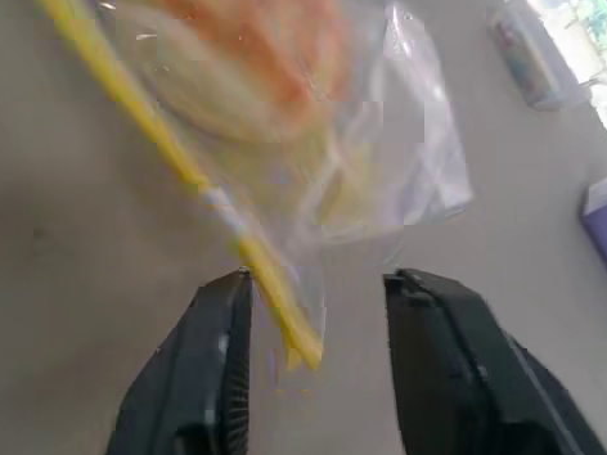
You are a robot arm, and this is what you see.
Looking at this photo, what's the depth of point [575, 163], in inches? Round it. 18
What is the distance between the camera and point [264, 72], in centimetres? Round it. 13
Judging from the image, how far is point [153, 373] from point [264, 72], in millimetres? 91
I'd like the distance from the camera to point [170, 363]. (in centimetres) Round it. 7
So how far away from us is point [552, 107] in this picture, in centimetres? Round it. 44
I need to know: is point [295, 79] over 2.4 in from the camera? Yes
